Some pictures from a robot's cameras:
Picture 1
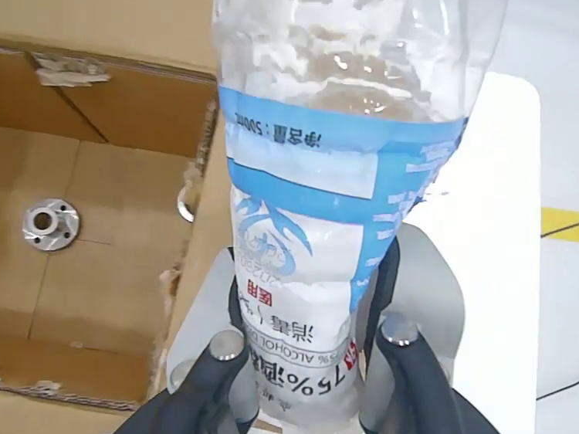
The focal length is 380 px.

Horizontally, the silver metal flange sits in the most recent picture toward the left.
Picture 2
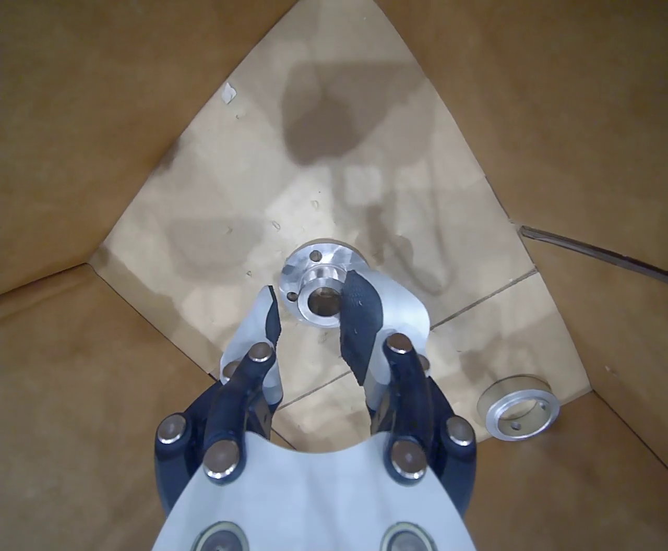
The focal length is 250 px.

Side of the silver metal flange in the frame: right.
